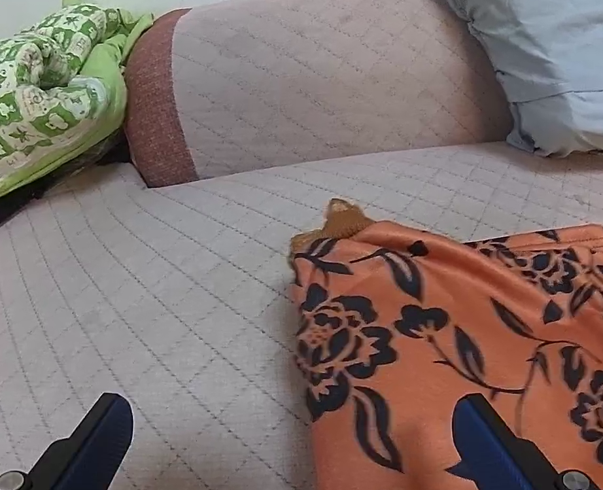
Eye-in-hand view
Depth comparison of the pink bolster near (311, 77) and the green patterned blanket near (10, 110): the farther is the pink bolster.
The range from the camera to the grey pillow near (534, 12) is 331 millimetres.
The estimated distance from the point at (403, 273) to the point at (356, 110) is 339 millimetres.
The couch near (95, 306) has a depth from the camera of 326 millimetres.
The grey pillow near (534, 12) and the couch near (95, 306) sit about 539 millimetres from each other.
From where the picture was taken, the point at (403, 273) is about 200 millimetres away.
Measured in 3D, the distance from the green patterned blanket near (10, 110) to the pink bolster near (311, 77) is 357 millimetres.
